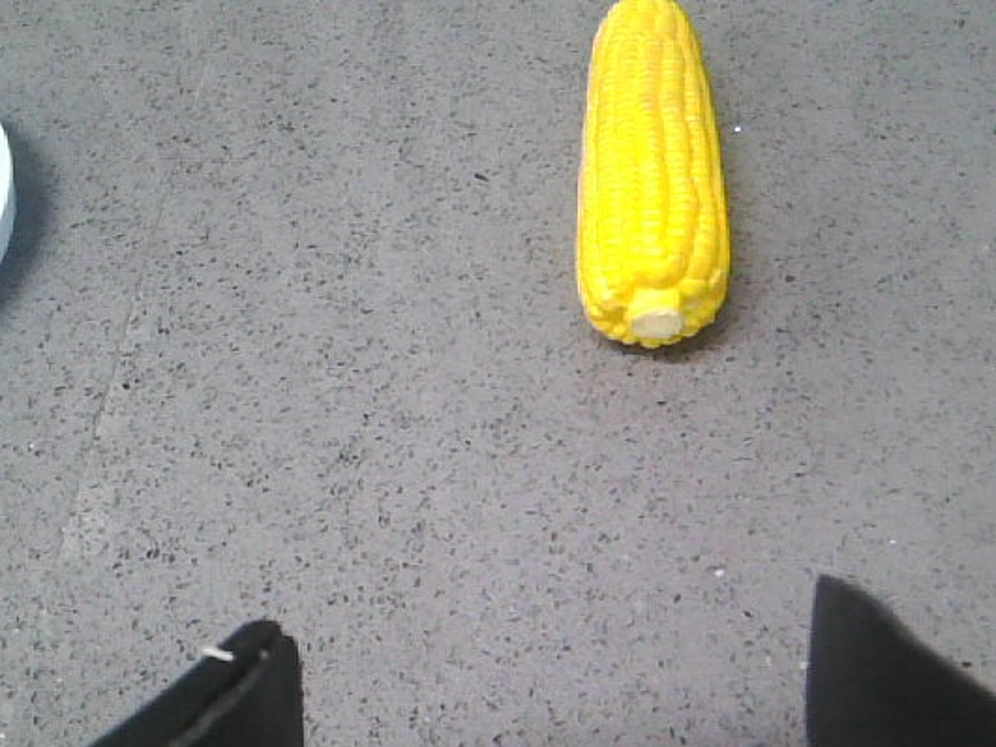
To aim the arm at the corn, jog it 3.2 centimetres to the right and 4.3 centimetres up.
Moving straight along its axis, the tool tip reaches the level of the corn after 21.2 centimetres.
